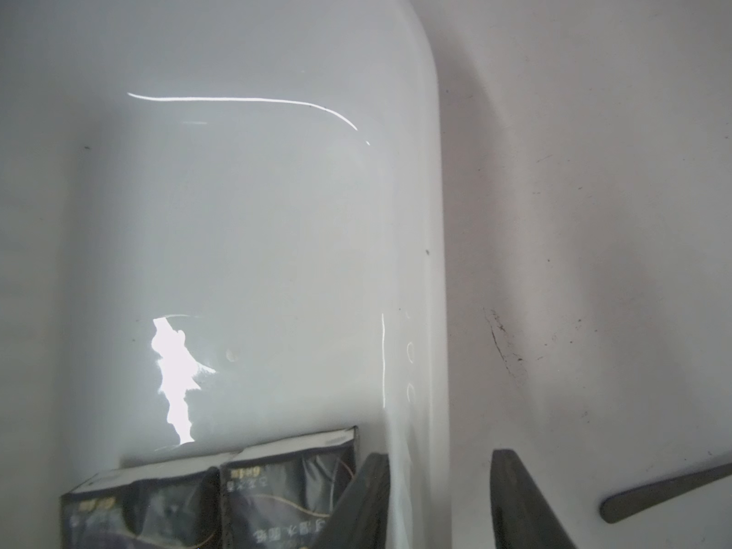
Along the gripper's forward direction, how far do the fingertips have left to the black spoon? Roughly is fine. Don't use digits.

thirty-six millimetres

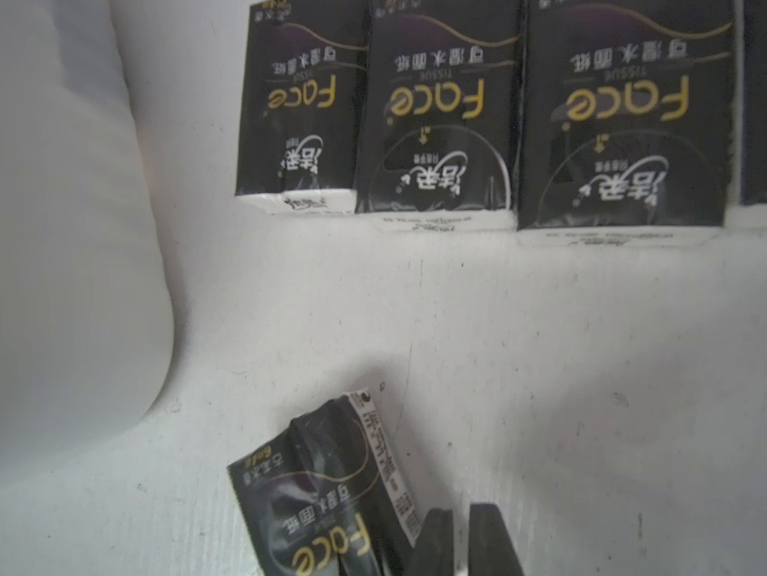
Along the gripper's forward direction, how far do the fingertips have left to the box at (440, 130)? Roughly is fine. Don't use digits.

fifty millimetres

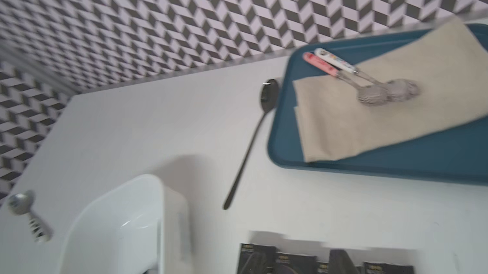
Along the gripper's forward direction, how far do the fingertips have left to the blue tray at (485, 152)? Roughly is fine. Don't use digits.

one hundred forty-three millimetres

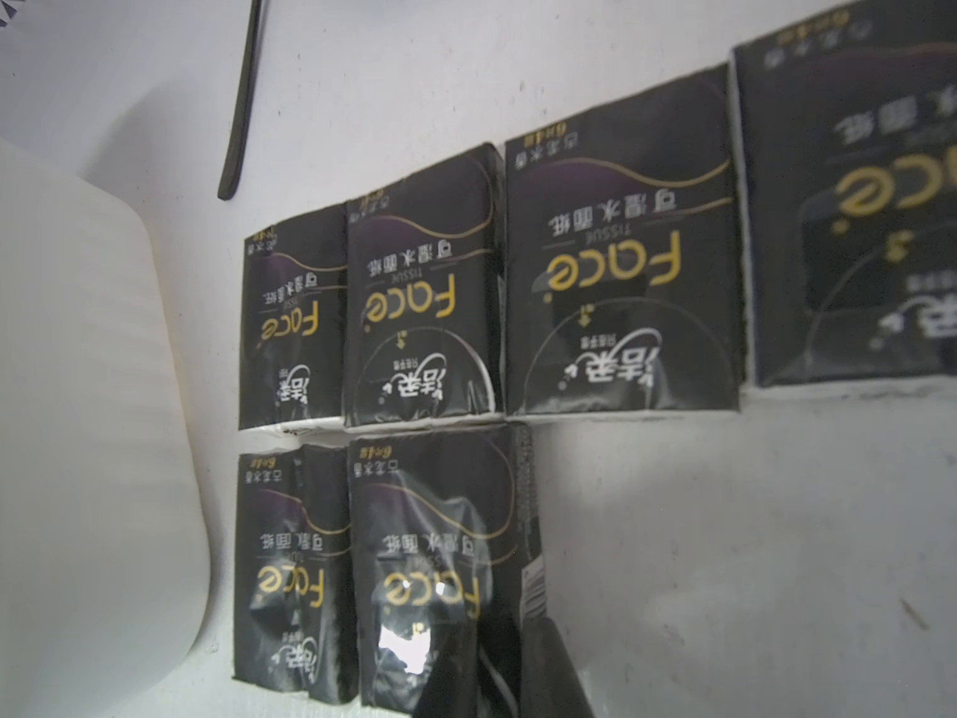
Along the gripper's forward direction, how far do the fingertips have left to the box at (621, 182)? Roughly is fine. Don't use digits.

twenty-nine millimetres

